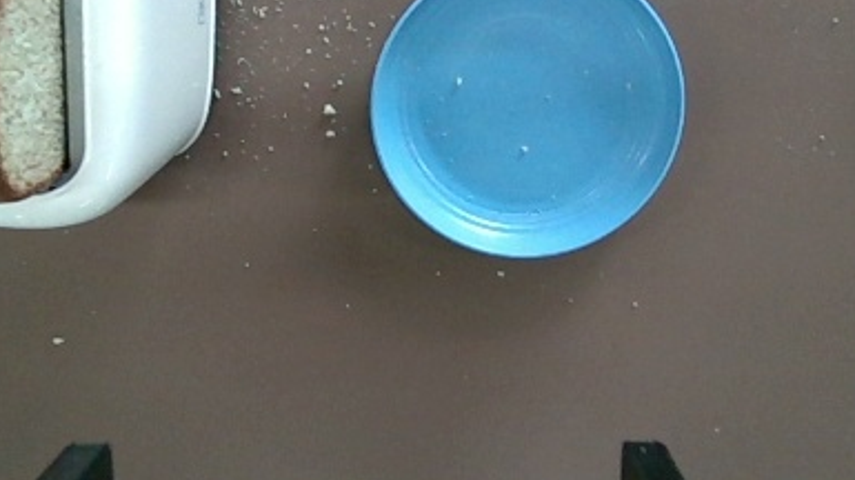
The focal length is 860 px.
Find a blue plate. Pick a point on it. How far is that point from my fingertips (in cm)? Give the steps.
Where the fingertips would meet: pixel (371, 462), depth ≈ 16.4 cm
Blue plate: pixel (529, 83), depth ≈ 55.8 cm
Forward = object depth - fingertip depth = 55.8 - 16.4 = 39.4 cm
Right of the fingertips ≈ 7.7 cm
Down from the fingertips ≈ -9.7 cm
Straight-line distance = √(forward² + right² + down²) = √(39.4² + 7.7² + (-9.7)²) = 41.3 cm
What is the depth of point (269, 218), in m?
0.589
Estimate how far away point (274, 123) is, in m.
0.571
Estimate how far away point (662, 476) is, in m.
0.133
